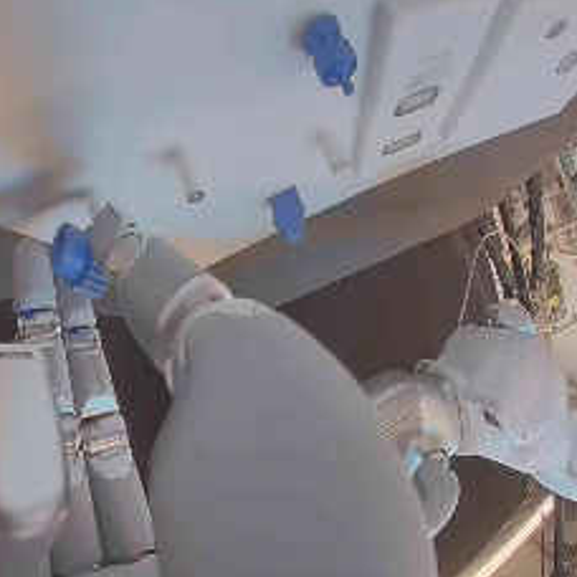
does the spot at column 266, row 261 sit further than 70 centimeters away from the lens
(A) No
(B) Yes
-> (A) No
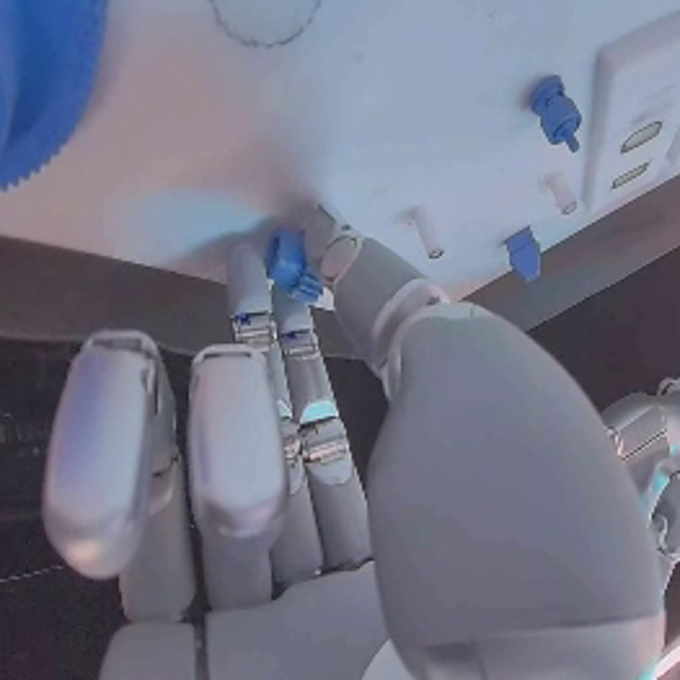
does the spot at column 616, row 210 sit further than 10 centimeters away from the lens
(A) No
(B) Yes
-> (B) Yes
